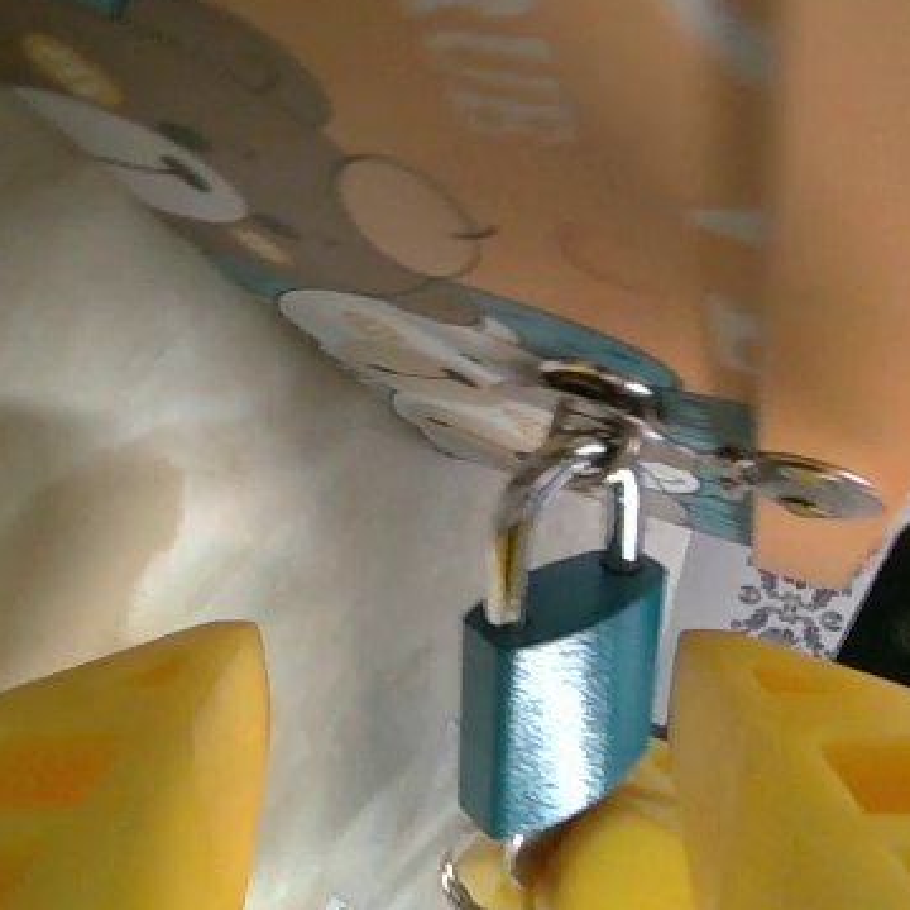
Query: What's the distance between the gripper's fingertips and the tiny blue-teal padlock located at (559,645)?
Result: 13 mm
